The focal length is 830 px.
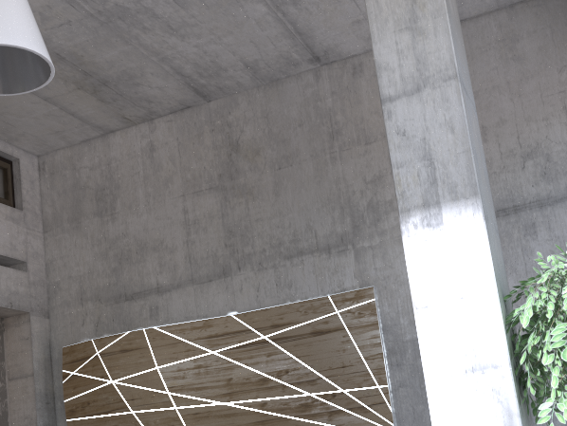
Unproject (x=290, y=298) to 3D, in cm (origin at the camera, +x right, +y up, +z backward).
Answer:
(7, -82, -799)

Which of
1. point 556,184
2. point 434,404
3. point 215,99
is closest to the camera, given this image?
point 434,404

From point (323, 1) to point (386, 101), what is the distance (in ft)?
10.6

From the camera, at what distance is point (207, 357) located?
8023 millimetres

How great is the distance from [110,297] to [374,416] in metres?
3.16

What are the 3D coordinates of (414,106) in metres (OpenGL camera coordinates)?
(0.66, 0.53, -4.28)

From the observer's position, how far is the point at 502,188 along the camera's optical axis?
746 cm

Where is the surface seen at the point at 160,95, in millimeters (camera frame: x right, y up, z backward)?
(-1244, 1176, -8581)

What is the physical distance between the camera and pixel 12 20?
344 centimetres

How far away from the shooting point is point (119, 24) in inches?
285

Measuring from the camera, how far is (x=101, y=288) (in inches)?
349

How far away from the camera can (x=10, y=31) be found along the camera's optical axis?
3.39 metres

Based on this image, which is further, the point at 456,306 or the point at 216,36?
the point at 216,36

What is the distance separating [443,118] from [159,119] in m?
5.32

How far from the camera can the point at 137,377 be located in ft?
26.5

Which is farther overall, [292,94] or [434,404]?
[292,94]

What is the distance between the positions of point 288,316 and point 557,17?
359 centimetres

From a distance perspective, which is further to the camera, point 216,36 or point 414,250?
point 216,36

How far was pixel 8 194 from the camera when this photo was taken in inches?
357

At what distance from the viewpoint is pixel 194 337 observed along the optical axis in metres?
8.12

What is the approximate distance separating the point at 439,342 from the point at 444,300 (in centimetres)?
20

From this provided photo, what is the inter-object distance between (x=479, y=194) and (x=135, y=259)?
17.7 ft

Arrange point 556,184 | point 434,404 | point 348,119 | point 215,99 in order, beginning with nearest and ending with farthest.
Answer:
point 434,404 → point 556,184 → point 348,119 → point 215,99
